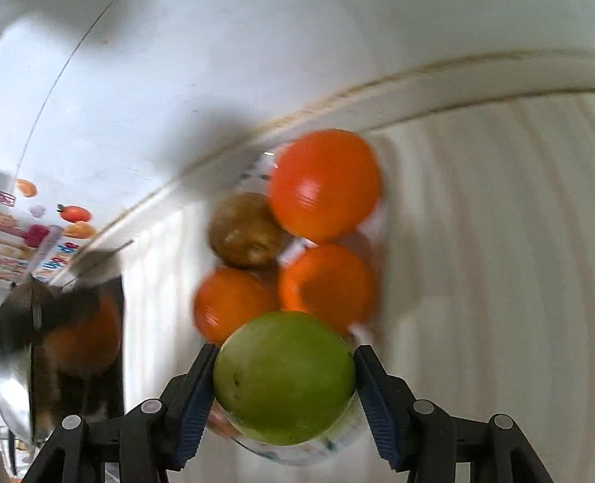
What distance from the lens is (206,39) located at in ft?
0.557

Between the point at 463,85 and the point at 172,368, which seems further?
the point at 172,368

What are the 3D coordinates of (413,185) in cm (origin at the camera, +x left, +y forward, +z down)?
(-9.5, 22.2, -4.8)

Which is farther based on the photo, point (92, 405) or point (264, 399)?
point (92, 405)

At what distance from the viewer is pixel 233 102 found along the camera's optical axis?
23.5 centimetres

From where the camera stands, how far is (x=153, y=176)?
1.030ft

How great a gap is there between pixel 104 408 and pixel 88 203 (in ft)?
1.106

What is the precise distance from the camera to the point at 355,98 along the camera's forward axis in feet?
0.746

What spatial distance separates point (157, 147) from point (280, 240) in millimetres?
177

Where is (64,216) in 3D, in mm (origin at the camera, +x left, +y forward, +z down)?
(369, 347, -54)

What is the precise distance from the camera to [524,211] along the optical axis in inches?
6.62

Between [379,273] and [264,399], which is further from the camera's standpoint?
[379,273]

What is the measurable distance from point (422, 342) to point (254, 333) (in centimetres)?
14.1

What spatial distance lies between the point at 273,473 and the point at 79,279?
0.643 meters

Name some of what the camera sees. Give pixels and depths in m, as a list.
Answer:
- striped tablecloth (497, 239): 0.174 m
- brown apple (244, 230): 0.211 m
- green apple (283, 377): 0.078 m

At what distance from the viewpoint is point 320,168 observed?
0.176 metres

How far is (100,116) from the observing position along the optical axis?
209mm

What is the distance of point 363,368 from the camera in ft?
0.294
